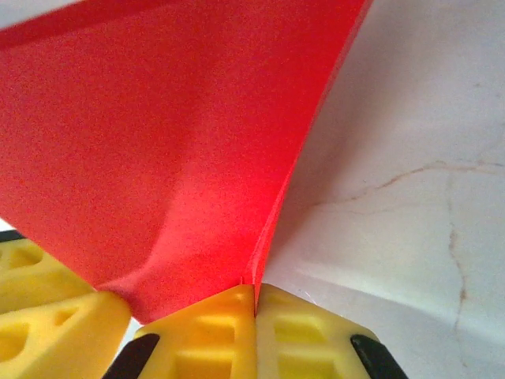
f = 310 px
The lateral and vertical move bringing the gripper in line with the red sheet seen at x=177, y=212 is 2.2 cm to the left and 2.7 cm up.
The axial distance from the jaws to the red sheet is 0.6 cm.
